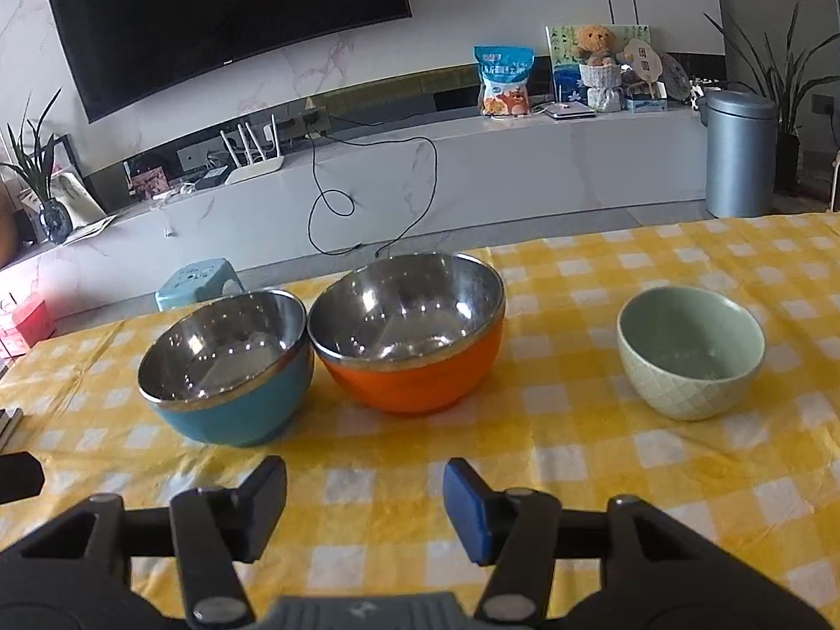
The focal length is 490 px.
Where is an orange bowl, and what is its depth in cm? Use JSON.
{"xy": [408, 332], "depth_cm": 34.8}
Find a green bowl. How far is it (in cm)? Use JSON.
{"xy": [689, 347], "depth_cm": 28.4}
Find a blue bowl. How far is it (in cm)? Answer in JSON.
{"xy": [196, 374], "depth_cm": 36.0}
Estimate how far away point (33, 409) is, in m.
0.47
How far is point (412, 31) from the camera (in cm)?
138.5
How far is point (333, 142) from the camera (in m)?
1.55
